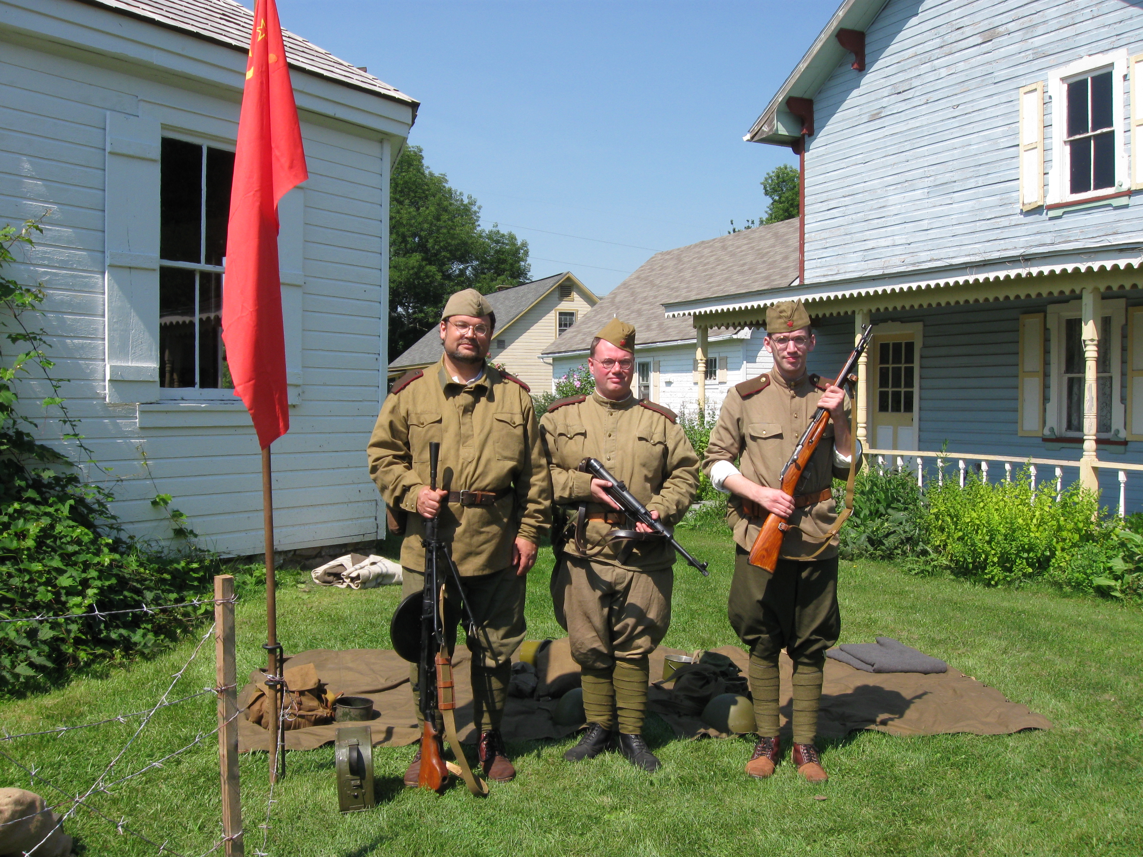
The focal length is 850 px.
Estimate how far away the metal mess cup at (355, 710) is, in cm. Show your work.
Edge pixels: (332, 708), (373, 705)
Actual span ≈ 23.0 cm
Span in the image = √((373 - 332)² + (708 - 705)²) = 41 px
Depth = focal length × actual span / span in the image = 850 × 23.0 / 41 = 476.8 cm
